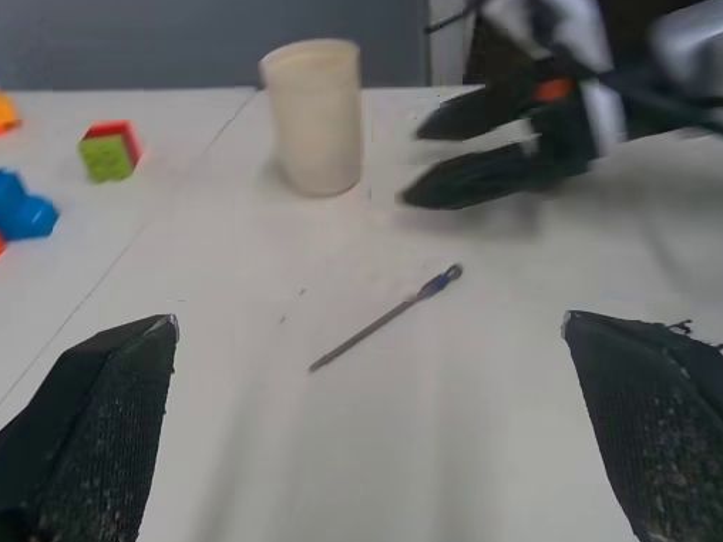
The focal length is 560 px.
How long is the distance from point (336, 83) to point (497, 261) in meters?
0.144

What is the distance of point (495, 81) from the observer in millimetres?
346

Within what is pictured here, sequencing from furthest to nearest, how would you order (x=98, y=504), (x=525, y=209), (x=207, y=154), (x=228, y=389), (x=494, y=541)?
1. (x=207, y=154)
2. (x=525, y=209)
3. (x=228, y=389)
4. (x=494, y=541)
5. (x=98, y=504)

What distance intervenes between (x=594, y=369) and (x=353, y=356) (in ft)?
0.586

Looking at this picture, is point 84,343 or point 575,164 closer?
point 84,343

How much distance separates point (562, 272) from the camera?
30.0 centimetres

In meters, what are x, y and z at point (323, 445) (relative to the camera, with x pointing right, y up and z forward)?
(-0.016, -0.073, 0.229)

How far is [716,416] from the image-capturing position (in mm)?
67

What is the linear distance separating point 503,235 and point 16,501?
0.304 metres

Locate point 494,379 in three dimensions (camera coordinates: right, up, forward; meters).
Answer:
(0.058, -0.048, 0.249)

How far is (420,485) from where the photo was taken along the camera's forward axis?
0.696 ft

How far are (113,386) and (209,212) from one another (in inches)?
13.04

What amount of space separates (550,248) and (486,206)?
0.177 ft

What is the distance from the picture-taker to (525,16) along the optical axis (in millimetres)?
284

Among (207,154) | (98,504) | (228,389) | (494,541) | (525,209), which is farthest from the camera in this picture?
(207,154)

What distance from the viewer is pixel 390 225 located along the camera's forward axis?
0.352 meters

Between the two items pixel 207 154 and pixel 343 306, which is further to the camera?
pixel 207 154

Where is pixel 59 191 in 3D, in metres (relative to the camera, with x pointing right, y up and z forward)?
(-0.243, 0.064, 0.435)

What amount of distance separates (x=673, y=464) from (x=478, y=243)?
257 millimetres

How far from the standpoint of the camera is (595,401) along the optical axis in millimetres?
94

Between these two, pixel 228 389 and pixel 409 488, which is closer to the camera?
pixel 409 488

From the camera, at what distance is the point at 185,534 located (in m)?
0.203

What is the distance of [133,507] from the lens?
0.076 m
